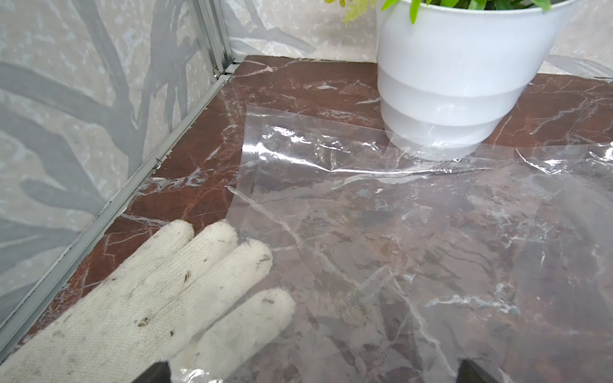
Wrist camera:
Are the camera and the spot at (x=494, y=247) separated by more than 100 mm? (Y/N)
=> Y
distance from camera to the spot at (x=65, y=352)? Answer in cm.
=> 16.5 cm
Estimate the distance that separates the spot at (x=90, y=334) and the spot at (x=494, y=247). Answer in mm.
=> 263 mm
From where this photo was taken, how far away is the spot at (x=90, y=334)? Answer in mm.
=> 170 mm
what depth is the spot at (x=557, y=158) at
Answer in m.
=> 0.242 m
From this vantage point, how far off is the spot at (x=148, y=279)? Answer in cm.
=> 19.2 cm
